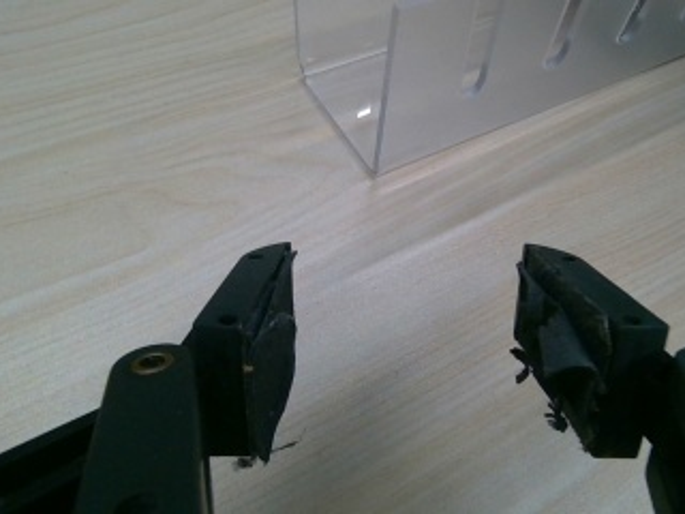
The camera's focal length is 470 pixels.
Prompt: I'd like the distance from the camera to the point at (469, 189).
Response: 18.4 cm.

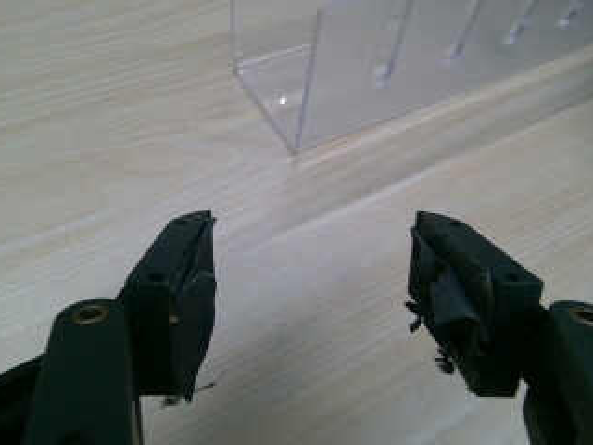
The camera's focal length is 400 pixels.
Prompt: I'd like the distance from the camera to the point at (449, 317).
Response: 8.1 cm.

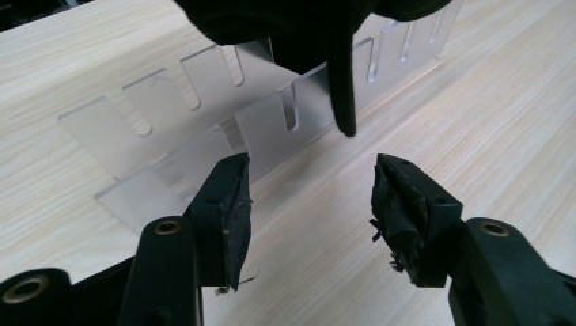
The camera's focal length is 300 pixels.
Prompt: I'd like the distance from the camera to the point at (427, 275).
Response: 7.8 cm.

